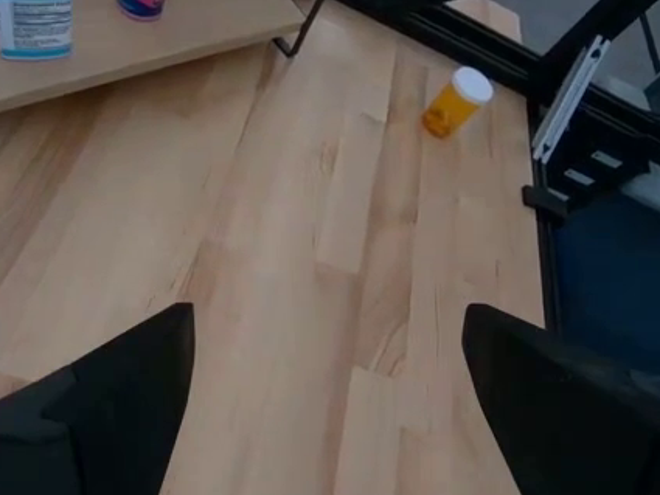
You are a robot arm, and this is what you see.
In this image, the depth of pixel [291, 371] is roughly 36.8 centimetres.
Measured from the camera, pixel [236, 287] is 37.9 centimetres away.
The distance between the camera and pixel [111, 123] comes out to 39.4 centimetres.
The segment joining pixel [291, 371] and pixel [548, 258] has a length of 32.8 centimetres.
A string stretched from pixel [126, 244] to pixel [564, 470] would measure 33.4 centimetres.
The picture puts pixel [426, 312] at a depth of 44.7 centimetres.
